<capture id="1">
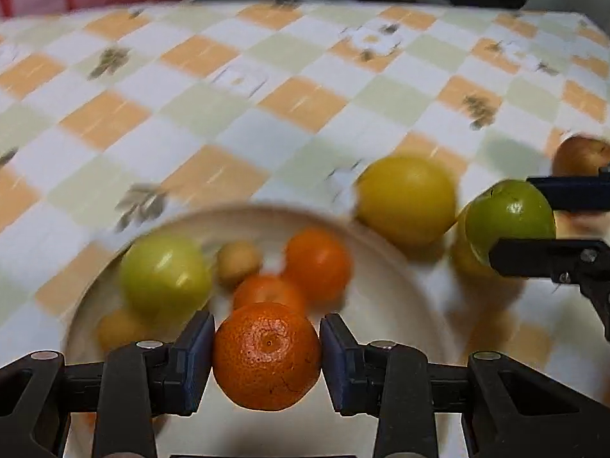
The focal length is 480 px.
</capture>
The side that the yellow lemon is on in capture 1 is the right.
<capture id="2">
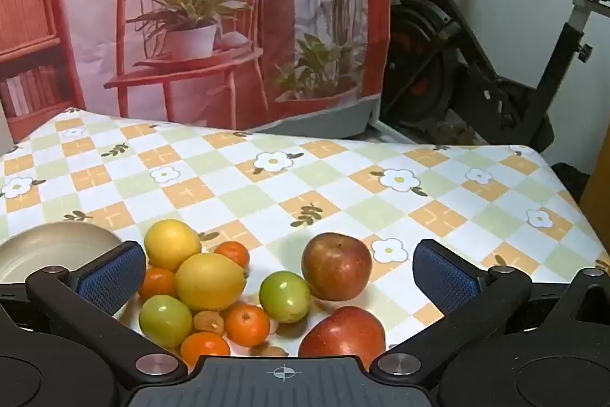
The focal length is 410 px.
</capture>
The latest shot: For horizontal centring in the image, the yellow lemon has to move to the right.
